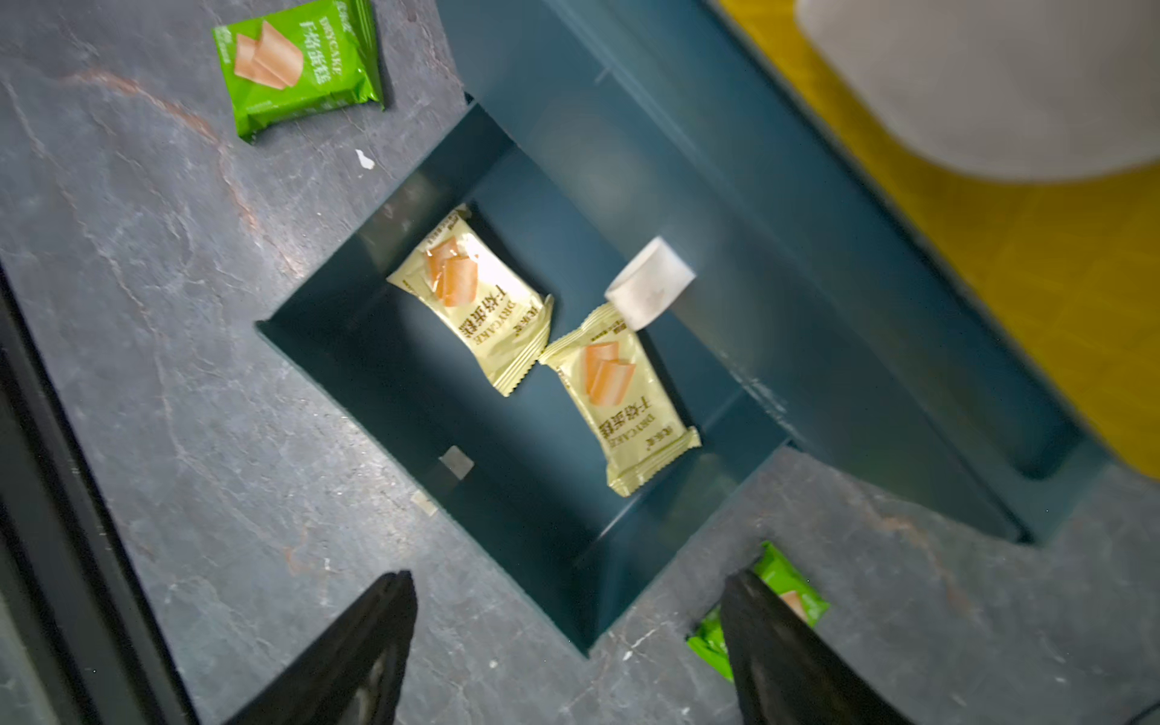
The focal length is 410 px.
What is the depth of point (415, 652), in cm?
23.0
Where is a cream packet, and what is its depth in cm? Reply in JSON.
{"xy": [453, 273], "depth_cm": 20.8}
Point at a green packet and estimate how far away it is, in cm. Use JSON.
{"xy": [299, 58], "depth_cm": 20.3}
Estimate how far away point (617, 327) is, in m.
0.22
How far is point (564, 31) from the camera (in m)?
0.07
